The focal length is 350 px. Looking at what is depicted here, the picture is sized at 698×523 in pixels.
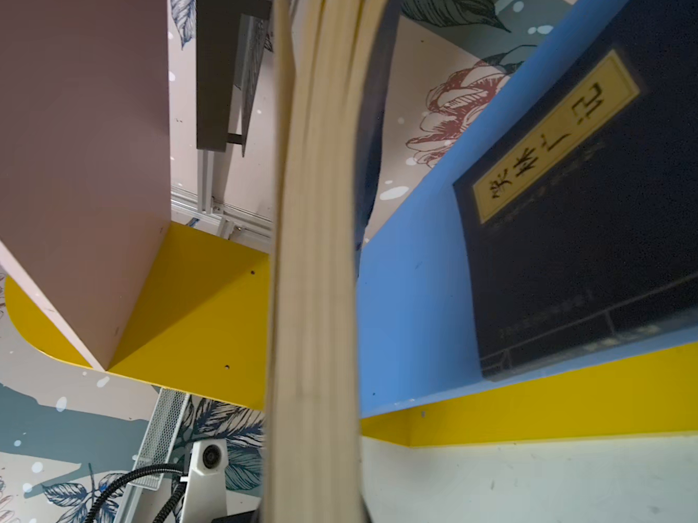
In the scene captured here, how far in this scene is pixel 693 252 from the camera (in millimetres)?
126

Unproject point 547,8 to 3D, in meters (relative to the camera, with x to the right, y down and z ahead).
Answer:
(0.213, -0.257, 0.414)

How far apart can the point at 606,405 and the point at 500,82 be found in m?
0.385

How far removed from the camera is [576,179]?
0.577ft

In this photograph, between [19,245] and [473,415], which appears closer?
[19,245]

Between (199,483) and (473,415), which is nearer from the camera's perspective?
(199,483)

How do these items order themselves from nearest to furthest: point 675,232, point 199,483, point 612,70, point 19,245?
point 675,232, point 19,245, point 612,70, point 199,483

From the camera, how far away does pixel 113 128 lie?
0.716ft

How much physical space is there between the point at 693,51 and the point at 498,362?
13.8 cm

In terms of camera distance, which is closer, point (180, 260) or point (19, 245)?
point (19, 245)

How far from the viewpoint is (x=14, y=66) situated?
0.125 metres

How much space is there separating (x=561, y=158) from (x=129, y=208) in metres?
0.310

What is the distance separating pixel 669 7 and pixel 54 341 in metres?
0.525

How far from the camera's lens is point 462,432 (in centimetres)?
40.2

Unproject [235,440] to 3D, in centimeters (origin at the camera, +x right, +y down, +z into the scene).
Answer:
(-24.2, 35.6, 71.9)

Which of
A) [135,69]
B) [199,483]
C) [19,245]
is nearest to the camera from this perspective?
[19,245]

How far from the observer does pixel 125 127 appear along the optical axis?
0.235m

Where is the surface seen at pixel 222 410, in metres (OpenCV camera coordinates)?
(-0.274, 0.301, 0.727)

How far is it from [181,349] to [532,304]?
0.376 m

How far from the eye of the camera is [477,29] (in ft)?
1.443

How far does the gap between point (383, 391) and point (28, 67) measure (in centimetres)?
30.2

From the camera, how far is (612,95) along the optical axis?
6.76 inches

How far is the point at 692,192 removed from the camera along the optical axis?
132 mm
